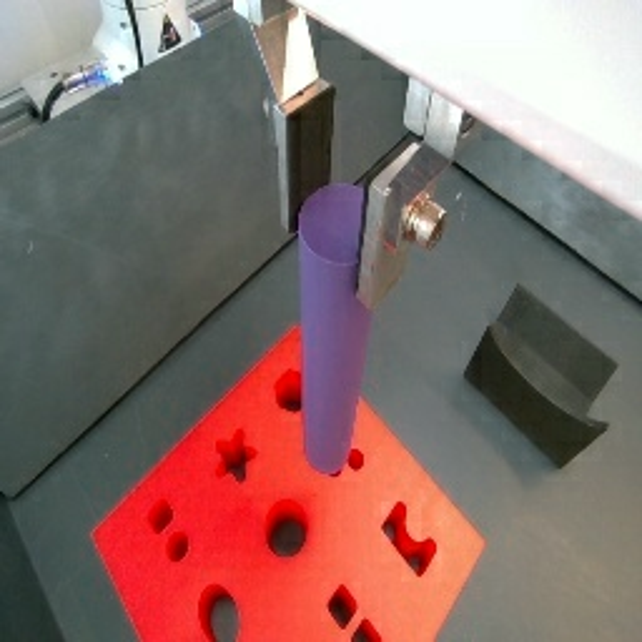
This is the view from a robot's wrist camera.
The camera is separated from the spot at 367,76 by 61.8 cm.
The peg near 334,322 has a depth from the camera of 16.4 cm.
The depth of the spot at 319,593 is 30.0 cm.
